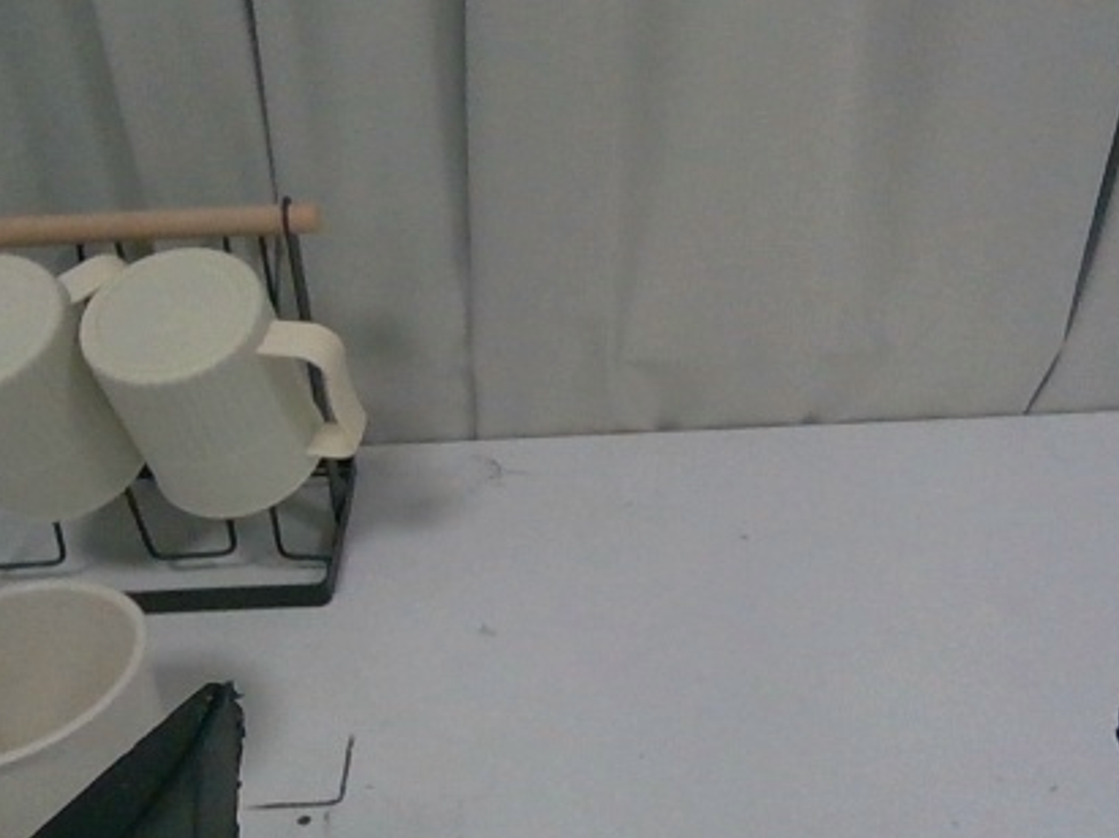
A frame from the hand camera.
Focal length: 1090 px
The cup at (x=189, y=352) is roughly 9 centimetres across.
Seen from the camera, the white mug at (x=20, y=689) lies at a depth of 40 centimetres.
